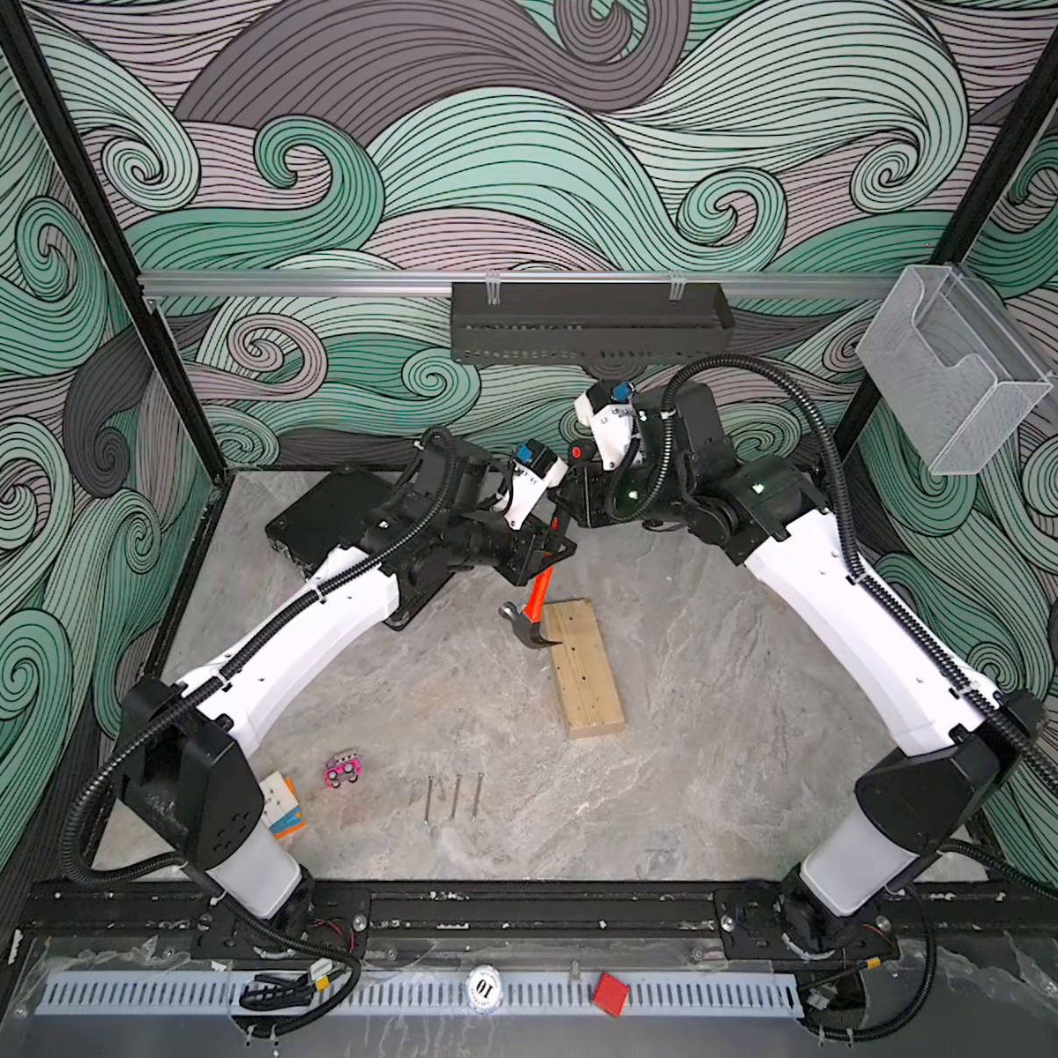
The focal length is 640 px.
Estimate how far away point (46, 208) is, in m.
0.808
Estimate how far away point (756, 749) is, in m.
0.886
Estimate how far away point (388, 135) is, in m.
0.832
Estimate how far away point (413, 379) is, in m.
1.141
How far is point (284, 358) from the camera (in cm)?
109.6
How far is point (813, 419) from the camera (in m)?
0.439
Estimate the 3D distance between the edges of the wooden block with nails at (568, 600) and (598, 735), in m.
0.204
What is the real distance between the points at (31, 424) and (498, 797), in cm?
74.9
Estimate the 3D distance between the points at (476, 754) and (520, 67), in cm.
87.5
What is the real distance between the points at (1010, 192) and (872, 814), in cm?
83.6
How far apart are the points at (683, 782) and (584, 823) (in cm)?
14.6
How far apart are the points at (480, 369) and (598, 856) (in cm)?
77.0
